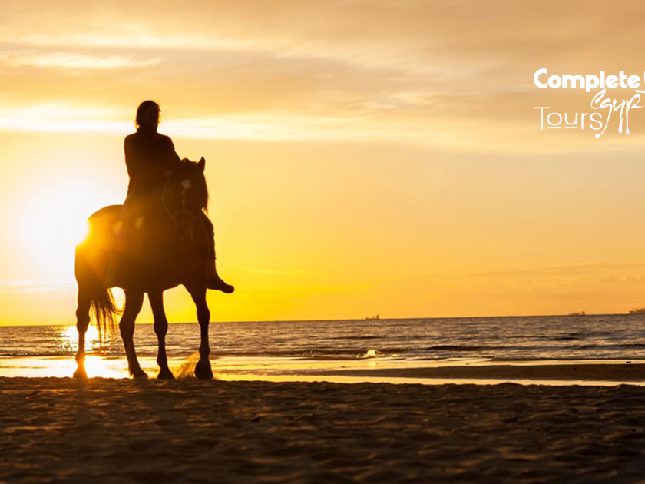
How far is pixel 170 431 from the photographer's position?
781cm

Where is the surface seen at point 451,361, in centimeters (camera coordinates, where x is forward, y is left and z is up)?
(2959, -397, -370)

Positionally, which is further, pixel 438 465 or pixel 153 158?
pixel 153 158

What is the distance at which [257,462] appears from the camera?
6310mm

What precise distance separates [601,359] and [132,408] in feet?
82.9

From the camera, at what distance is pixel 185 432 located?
305 inches

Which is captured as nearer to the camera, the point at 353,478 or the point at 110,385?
the point at 353,478

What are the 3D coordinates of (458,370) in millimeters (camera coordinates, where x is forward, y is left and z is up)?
(21666, -3079, -2914)

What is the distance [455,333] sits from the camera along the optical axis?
74848mm

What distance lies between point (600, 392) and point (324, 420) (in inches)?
150

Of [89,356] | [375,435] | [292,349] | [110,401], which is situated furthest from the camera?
[292,349]

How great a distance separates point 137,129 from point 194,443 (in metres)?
7.41

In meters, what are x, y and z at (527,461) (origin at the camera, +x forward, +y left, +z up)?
(6.27, -1.33, -1.43)

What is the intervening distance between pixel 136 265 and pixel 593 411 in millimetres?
7137

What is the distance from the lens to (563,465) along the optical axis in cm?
615

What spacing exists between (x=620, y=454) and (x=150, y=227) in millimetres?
8317

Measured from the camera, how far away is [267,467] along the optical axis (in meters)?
6.16

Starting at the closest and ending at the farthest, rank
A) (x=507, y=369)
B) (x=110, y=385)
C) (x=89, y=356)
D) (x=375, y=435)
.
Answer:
(x=375, y=435) < (x=110, y=385) < (x=507, y=369) < (x=89, y=356)

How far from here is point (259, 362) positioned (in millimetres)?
27206

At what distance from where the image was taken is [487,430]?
771 centimetres

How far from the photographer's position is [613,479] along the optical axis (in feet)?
18.8

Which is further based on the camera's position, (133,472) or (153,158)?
(153,158)

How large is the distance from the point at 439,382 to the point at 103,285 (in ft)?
19.5
